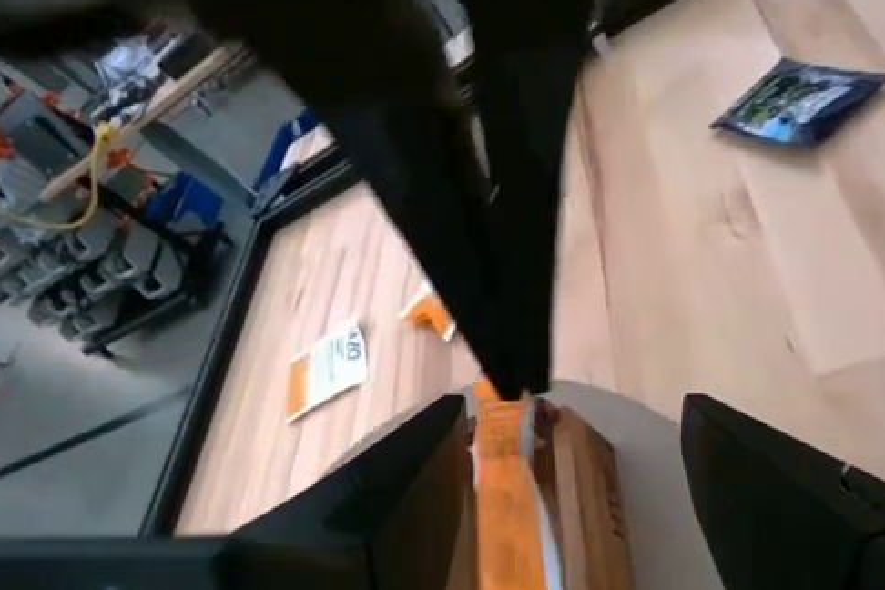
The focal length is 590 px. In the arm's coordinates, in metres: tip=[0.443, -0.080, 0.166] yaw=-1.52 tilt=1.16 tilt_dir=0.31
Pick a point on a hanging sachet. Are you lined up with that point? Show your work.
Hanging sachet: at (503, 481)
Spot straight below the gripper: (578, 424)
Gap right in the picture ≈ -0.015 m
Gap up in the picture ≈ -0.007 m
Picture right, in the arm's axes = (cos(yaw), sin(yaw)) = (cos(-1.52), sin(-1.52)) = (0.051, -0.999)
Picture up, in the arm's axes = (-sin(yaw), cos(yaw)) = (0.999, 0.051)
Move = gap right × picture right + gap up × picture up = -0.015 × (0.051, -0.999) + (-0.007) × (0.999, 0.051) = (-0.008, 0.015) m
New position = tip + move = (0.443, -0.080) + (-0.008, 0.015) = (0.435, -0.065) m
Distance to move = √((-0.008)² + 0.015²) = 0.017 m
Lined up (within 0.02 m)? 0.017 < 0.02, so yes
